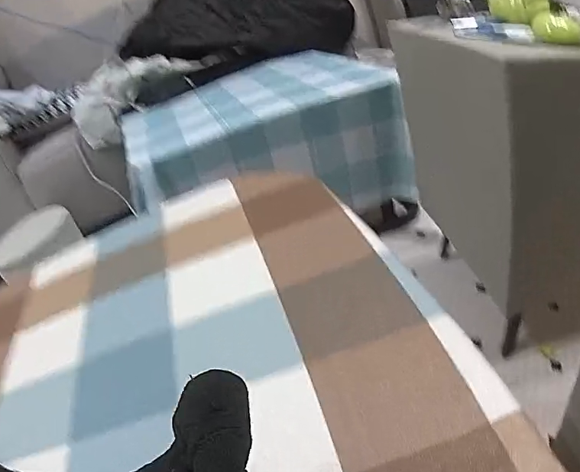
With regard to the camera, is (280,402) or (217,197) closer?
(280,402)

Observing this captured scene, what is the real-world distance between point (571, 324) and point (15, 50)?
2.459m

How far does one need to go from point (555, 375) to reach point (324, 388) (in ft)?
2.212

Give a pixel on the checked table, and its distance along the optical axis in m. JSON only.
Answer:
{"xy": [261, 303], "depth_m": 0.279}

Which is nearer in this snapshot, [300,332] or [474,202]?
[300,332]

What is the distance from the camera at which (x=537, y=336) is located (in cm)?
74.0

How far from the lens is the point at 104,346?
28.0cm

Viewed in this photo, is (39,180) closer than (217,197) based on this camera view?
No

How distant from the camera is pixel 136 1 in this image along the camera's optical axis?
2.148 m

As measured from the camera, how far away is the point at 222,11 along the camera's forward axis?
1506mm

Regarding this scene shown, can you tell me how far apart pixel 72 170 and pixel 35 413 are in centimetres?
131.7

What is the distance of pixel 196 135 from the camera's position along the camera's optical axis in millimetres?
920

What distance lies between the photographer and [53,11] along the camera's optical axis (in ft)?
6.520

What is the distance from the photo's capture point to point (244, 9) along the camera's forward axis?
150.1 cm

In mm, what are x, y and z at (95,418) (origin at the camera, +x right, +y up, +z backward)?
(-106, -97, -227)

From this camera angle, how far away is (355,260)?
29.5 centimetres

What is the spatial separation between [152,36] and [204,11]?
7.86 inches

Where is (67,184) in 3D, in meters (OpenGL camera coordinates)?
(-0.706, 0.199, -1.415)
